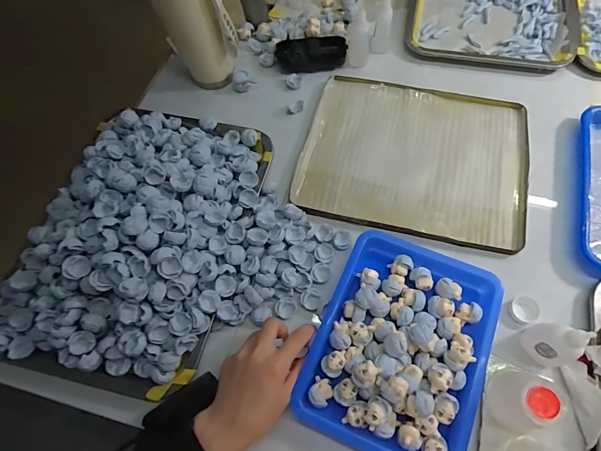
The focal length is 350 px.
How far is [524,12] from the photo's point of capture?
0.56 meters

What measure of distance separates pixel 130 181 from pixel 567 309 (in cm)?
50.9

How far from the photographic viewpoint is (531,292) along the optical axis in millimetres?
384

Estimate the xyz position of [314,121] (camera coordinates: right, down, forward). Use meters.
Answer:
(0.022, -0.153, 0.520)

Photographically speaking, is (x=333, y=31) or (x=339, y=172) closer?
(x=339, y=172)

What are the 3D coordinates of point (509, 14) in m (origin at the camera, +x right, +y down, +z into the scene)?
(0.356, -0.358, 0.569)

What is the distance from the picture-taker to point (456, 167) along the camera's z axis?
0.46 m

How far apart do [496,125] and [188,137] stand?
0.42m

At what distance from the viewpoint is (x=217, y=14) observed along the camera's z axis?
472 millimetres

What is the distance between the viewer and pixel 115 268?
37.3 cm

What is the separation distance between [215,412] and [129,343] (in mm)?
116

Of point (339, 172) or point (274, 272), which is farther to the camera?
point (339, 172)

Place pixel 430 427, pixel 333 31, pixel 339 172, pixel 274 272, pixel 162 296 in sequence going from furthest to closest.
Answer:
pixel 333 31 → pixel 339 172 → pixel 274 272 → pixel 162 296 → pixel 430 427

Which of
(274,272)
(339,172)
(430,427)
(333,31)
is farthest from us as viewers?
(333,31)

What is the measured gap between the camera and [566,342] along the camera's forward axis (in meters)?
0.31

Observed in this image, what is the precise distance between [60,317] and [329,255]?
28.7cm

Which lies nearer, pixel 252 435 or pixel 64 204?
pixel 252 435

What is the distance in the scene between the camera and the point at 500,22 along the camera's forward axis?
1.852 feet

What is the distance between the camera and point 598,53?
0.51 m

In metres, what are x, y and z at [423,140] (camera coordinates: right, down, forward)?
(0.176, -0.121, 0.488)

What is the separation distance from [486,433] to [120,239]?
0.41 m

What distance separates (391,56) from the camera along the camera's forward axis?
559 millimetres

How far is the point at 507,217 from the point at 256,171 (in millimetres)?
328
